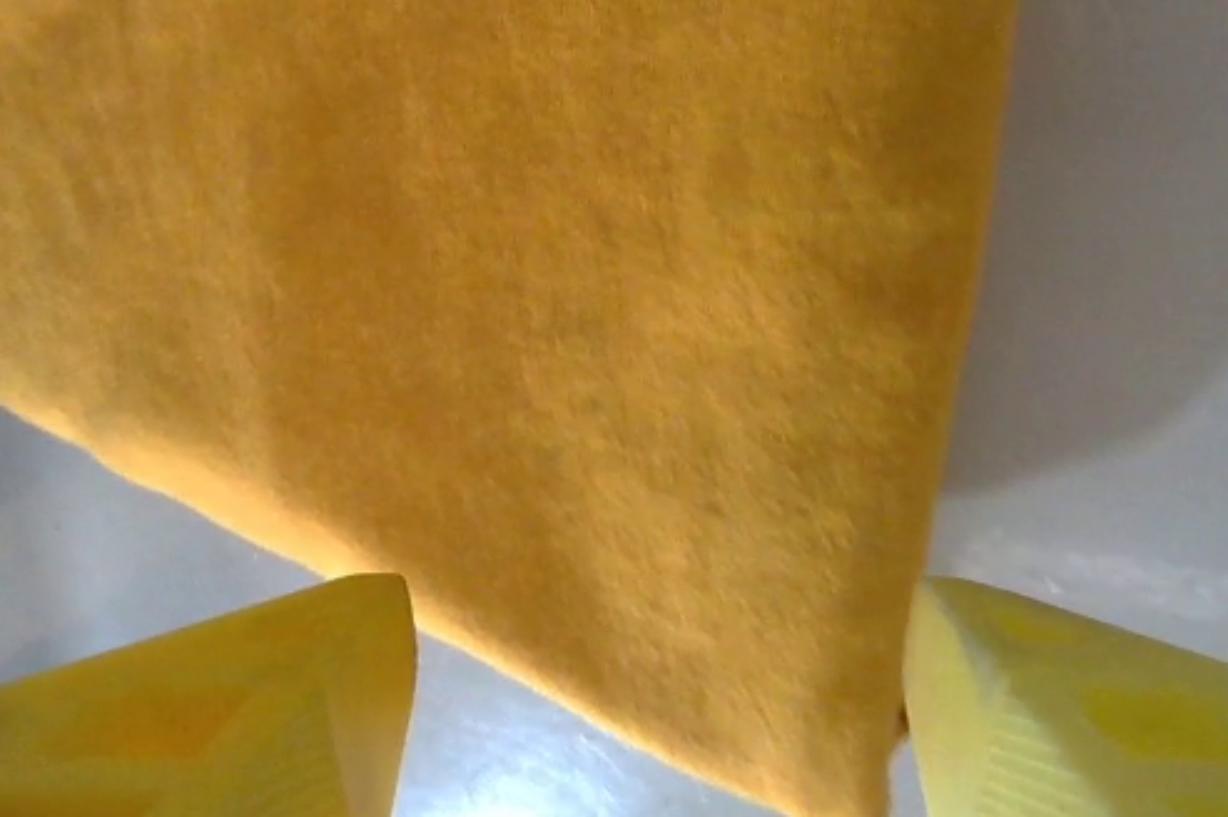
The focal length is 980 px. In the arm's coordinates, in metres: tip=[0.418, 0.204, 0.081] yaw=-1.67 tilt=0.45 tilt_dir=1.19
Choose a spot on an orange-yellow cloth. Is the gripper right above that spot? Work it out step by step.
Orange-yellow cloth: at (457, 85)
Where the gripper would land: (765, 474)
Offset right in the image ≈ -0.050 m
Offset up in the image ≈ 0.042 m
Image right, in the arm's axes = (cos(yaw), sin(yaw)) = (cos(-1.67), sin(-1.67)) = (-0.099, -0.995)
Image up, in the arm's axes = (-sin(yaw), cos(yaw)) = (0.995, -0.099)
Move = offset right × image right + offset up × image up = -0.050 × (-0.099, -0.995) + 0.042 × (0.995, -0.099) = (0.047, 0.046) m
Target = tip + move = (0.418, 0.204) + (0.047, 0.046) = (0.465, 0.250) m
Distance to move = √(0.047² + 0.046²) = 0.066 m
Lined up (within 0.02 m)? 0.066 ≥ 0.02, so no
